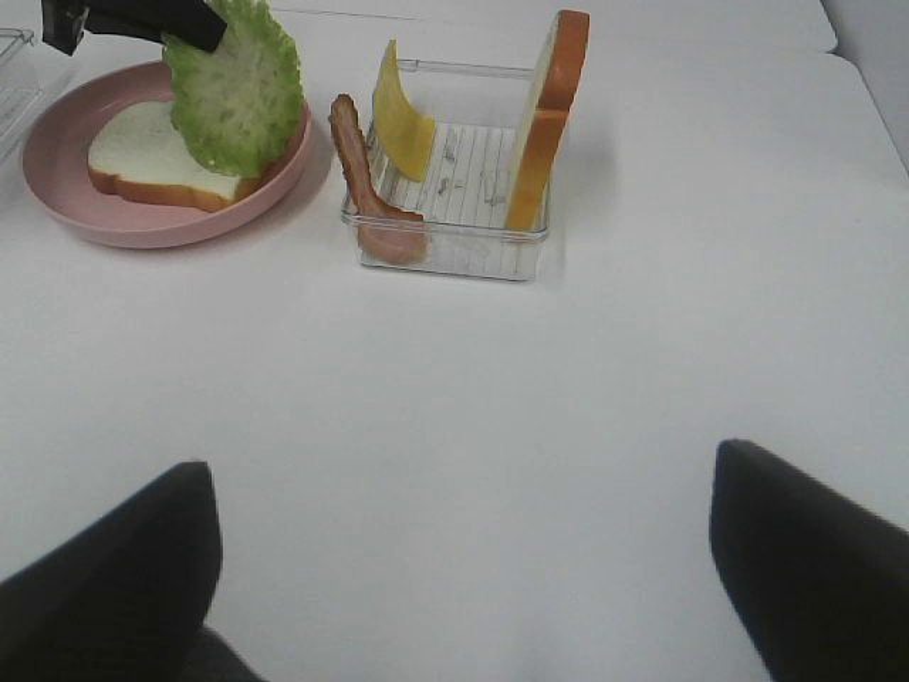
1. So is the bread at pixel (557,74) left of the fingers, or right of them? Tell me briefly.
Relative to the end effector, the bread at pixel (557,74) falls on the right.
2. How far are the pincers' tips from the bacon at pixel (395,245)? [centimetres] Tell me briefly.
The straight-line distance between the gripper tips and the bacon at pixel (395,245) is 35.3 centimetres.
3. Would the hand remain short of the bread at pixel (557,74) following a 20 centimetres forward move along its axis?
Yep.
